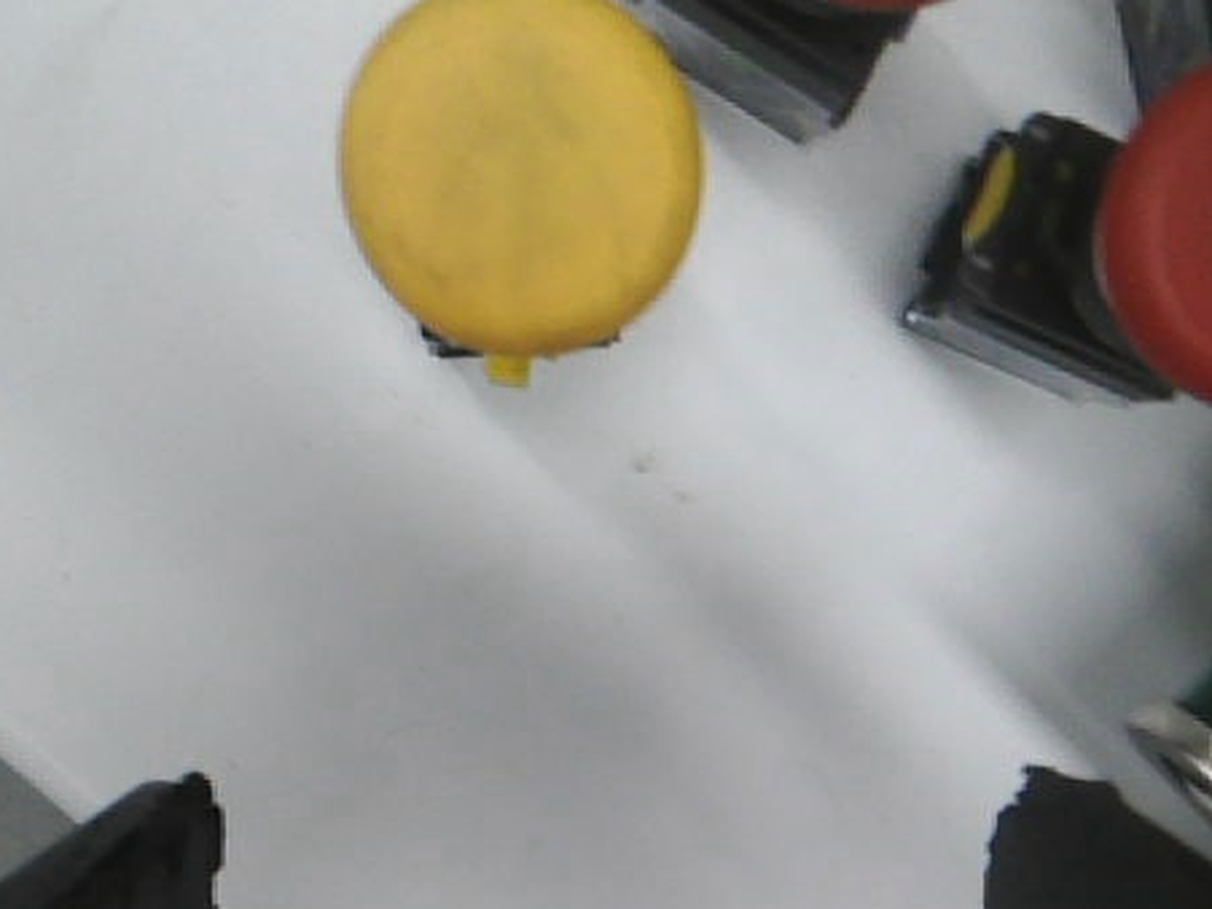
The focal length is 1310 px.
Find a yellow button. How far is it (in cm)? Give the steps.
Location: (520, 160)
Edge pixels: (342, 169), (700, 169)
Size in the image = 700 - 342 = 358 px
Real size ≈ 3.8 cm
Distance from the camera = focal length × real size / size in the image = 1310 × 3.8 / 358 = 13.9 cm
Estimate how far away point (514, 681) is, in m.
0.220
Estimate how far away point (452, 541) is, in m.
0.216
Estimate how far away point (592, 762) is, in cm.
22.2
